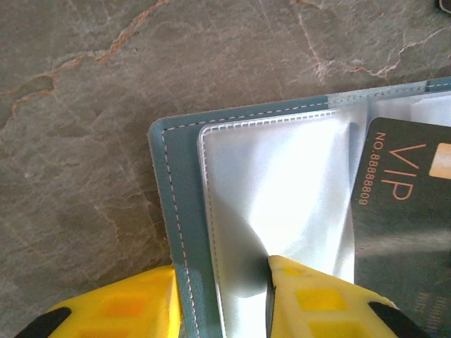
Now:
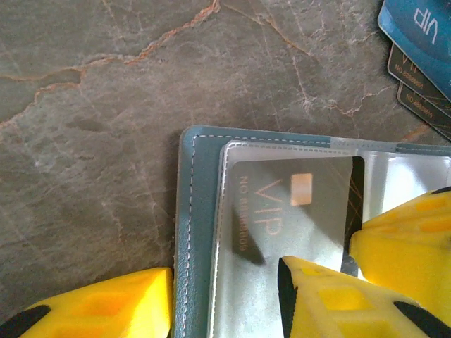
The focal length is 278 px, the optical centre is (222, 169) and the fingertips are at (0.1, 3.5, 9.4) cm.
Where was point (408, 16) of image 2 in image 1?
out of view
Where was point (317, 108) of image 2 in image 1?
[335, 73]
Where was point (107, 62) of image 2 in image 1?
[78, 62]
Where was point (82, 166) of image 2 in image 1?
[70, 173]
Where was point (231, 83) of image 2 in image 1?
[221, 61]
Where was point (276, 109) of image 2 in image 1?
[281, 83]
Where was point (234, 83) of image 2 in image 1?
[224, 61]
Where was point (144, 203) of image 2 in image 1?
[137, 203]
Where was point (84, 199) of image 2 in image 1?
[77, 205]
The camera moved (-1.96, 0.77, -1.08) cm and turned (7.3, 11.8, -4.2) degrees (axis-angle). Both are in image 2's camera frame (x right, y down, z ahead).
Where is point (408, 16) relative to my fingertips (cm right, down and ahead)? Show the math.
Same point in image 1: out of view, so can't triangulate
Depth by eye ≈ 13.7 cm
Right of the camera ≈ 9.3 cm
Down from the camera ≈ -7.7 cm
From the fingertips = (right, down, depth) - fingertips = (9.3, -7.7, 13.7) - (0.1, 3.5, 9.4) = (9.2, -11.2, 4.3) cm
Between the fingers? no
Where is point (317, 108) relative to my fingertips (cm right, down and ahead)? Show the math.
Same point in image 1: (335, 73)
Lens distortion: small
Corrected for the turn = (335, 73) rotated by (-7.3, -11.8, 4.2) degrees = (275, 121)
Disparity in x = 275 - 317 = -42 px
Pixels from centre = 275 - 222 = 53 px
Depth = (focal length * move right - pixels from centre * move ahead) / disparity = (278 * (-1.96) - 53 * (-1.08)) / (-42) = (-544.88 - (-57.24)) / (-42) = -487.64 / (-42) = 11.6 cm
Right of the camera = (x - centre x) * depth / focal length = (317 - 222) * 11.6 / 278 = 4.0 cm
Down from the camera = (y - centre y) * depth / focal length = (108 - 169) * 11.6 / 278 = -2.5 cm
From the fingertips = (right, down, depth) - fingertips = (4.0, -2.5, 11.6) - (0.1, 3.5, 9.4) = (3.9, -6.0, 2.2) cm
Between the fingers? no
